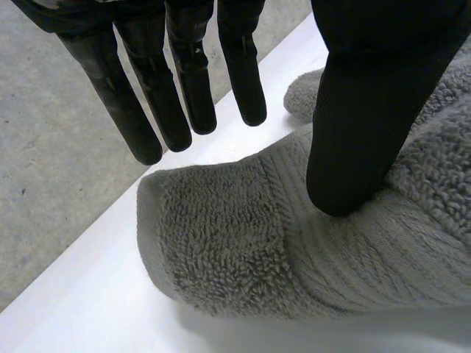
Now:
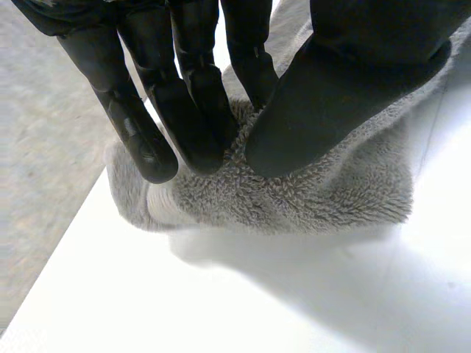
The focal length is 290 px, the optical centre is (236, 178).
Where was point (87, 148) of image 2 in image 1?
[100, 175]
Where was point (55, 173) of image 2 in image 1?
[53, 196]
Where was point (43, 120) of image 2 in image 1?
[61, 133]
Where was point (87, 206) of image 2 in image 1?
[79, 244]
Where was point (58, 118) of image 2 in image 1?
[78, 134]
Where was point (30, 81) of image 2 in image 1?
[60, 91]
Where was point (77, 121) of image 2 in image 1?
[98, 143]
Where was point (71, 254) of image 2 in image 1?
[34, 304]
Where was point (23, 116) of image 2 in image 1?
[39, 124]
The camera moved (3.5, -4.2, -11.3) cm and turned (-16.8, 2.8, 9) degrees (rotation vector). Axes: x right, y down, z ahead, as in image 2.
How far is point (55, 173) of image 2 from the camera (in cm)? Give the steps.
Same point in image 1: (53, 196)
Lens distortion: small
Corrected for the turn = (53, 196) rotated by (16.8, -2.8, -9) degrees = (29, 141)
Disparity in y = 141 - 173 = -32 px
Pixels from centre = 141 - 178 = -37 px
Depth = (focal length * move down - pixels from centre * move ahead) / disparity = (290 * (-4.2) - (-37) * (-11.3)) / (-32) = (-1218 - 418.1) / (-32) = -1636.1 / (-32) = 51.1 cm
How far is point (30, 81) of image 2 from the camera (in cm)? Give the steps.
Same point in image 1: (60, 91)
Lens distortion: small
Corrected for the turn = (60, 91) rotated by (16.8, -2.8, -9) degrees = (-6, 18)
Disparity in y = 18 - 81 = -63 px
Pixels from centre = 18 - 178 = -160 px
Depth = (focal length * move down - pixels from centre * move ahead) / disparity = (290 * (-4.2) - (-160) * (-11.3)) / (-63) = (-1218 - 1808) / (-63) = -3026 / (-63) = 48.0 cm
